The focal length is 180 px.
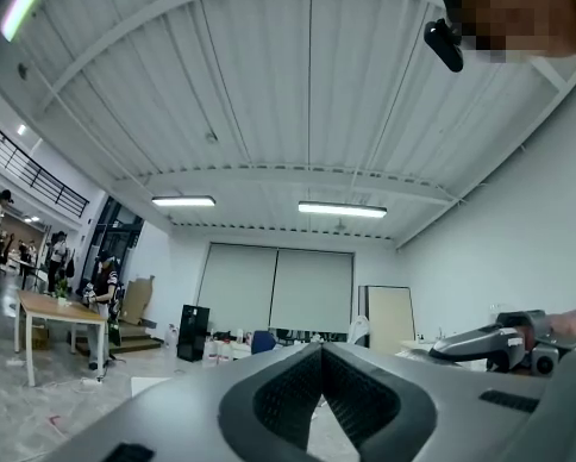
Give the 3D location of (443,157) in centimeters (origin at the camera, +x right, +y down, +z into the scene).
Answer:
(182.0, -97.2, 164.5)

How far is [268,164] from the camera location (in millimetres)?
2413

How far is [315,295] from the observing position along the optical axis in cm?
393.5

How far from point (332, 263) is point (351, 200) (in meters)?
1.883

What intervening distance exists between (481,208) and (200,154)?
3846 millimetres

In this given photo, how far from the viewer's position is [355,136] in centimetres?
178.4

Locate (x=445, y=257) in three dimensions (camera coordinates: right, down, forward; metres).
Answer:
(2.537, 0.367, 2.209)

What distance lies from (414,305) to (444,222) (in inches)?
69.89

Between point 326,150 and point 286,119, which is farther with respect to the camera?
point 326,150

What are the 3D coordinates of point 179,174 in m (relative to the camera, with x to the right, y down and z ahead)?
(-1.747, -0.925, 2.732)

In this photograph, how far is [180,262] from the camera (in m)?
4.463

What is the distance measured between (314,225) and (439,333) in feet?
10.303

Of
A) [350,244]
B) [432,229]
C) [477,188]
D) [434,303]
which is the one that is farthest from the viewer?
[350,244]

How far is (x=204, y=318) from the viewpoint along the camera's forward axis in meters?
3.461

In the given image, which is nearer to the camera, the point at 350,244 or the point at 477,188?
the point at 477,188

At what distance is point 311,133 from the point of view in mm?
1880

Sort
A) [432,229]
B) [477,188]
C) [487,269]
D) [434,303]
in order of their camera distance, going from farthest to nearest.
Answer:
[432,229]
[434,303]
[477,188]
[487,269]

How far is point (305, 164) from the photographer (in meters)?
2.312

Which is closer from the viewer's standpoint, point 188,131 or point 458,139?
point 458,139

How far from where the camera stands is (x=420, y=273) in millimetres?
2865

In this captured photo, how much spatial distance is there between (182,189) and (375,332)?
177.43 inches

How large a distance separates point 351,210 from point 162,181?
3.051m

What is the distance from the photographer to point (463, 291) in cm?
168.9
